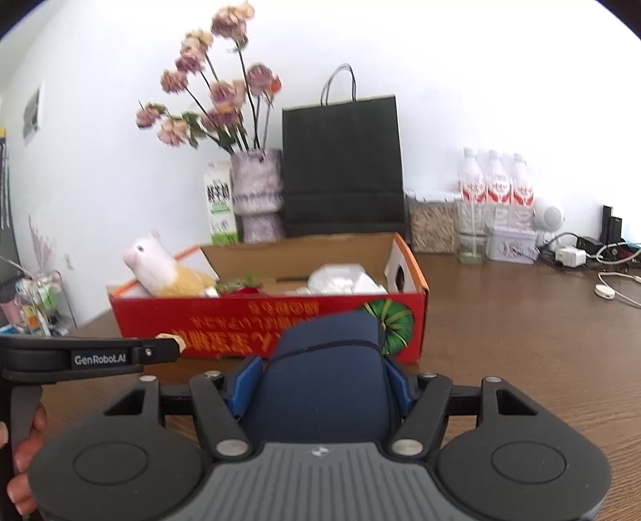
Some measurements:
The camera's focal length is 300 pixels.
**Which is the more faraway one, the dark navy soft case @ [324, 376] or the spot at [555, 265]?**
The spot at [555, 265].

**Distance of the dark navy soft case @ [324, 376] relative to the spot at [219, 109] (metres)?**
About 0.588 metres.

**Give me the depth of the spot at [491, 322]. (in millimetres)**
About 306 millimetres.

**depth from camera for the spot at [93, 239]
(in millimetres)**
About 1046 millimetres.

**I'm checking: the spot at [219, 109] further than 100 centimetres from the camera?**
No.

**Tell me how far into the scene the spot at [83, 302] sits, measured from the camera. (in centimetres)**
About 123.8 centimetres.

